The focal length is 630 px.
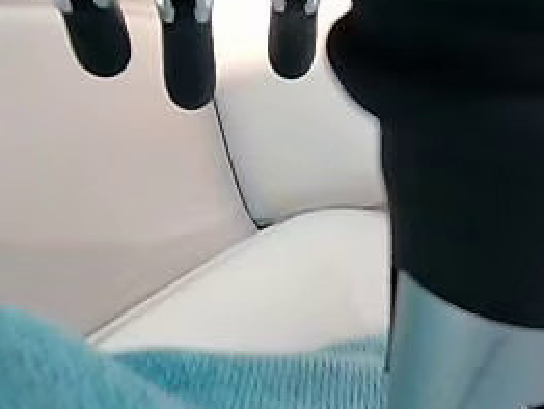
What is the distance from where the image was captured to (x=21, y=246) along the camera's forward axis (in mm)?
302

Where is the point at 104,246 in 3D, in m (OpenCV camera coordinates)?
(-0.093, 0.023, 0.354)

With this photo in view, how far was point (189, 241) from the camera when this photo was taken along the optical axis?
0.432 metres

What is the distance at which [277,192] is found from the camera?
0.524 metres

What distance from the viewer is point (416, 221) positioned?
0.062 m

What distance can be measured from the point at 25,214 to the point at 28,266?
0.025 m

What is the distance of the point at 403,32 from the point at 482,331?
0.030m

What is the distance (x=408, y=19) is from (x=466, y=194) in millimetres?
17

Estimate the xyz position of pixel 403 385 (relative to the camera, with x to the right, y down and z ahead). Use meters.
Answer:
(0.015, 0.021, 0.073)

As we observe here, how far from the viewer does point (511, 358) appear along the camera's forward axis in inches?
2.46

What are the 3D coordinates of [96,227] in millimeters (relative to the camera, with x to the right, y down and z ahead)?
(-97, 13, 350)

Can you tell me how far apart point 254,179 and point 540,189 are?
471 mm

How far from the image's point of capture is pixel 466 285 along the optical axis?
0.201 feet

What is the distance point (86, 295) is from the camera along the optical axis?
1.105ft

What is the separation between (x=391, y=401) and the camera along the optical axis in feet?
0.250

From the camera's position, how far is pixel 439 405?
7.0cm
